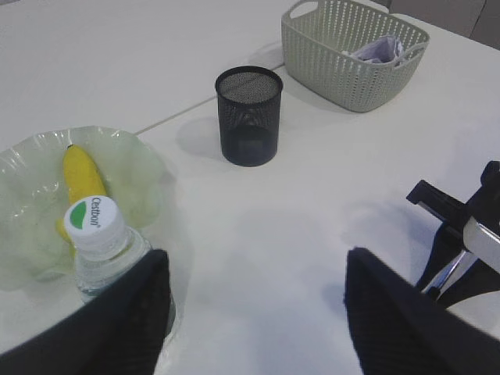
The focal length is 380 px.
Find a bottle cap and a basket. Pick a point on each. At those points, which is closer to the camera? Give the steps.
Bottle cap: at (94, 223), depth ≈ 22.9 cm
Basket: at (325, 29), depth ≈ 70.7 cm
Depths: 22.9 < 70.7
Closer to the camera: bottle cap
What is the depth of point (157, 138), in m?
0.559
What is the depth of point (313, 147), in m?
0.546
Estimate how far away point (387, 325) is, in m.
0.088
